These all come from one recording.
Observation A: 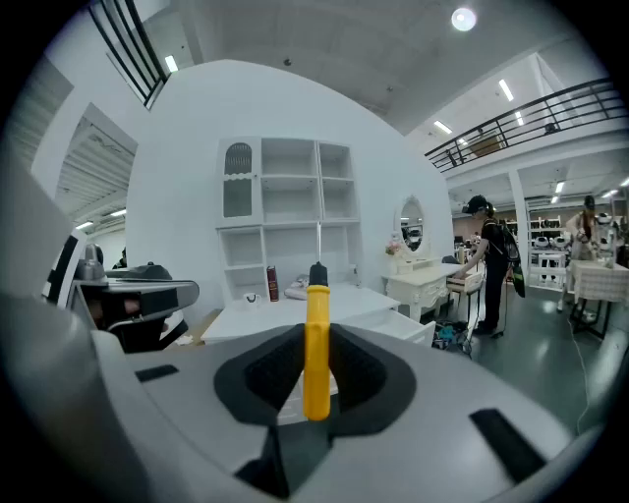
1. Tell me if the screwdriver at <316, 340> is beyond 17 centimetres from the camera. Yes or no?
No.
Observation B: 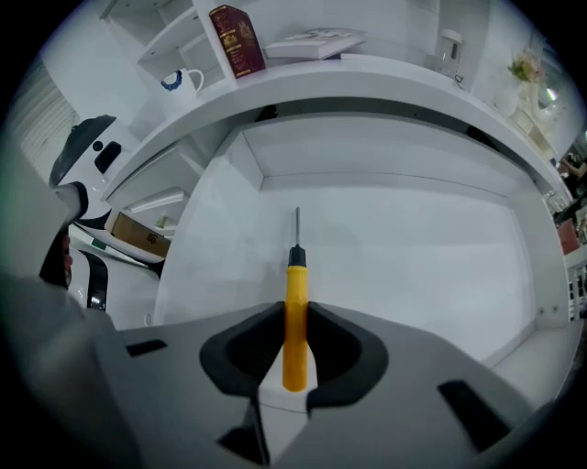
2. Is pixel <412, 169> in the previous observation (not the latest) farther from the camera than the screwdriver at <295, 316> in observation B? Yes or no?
Yes.
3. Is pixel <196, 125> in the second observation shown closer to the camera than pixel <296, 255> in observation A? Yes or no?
Yes.
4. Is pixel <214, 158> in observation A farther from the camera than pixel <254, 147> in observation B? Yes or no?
Yes.
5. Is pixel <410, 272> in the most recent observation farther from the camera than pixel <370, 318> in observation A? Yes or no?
No.
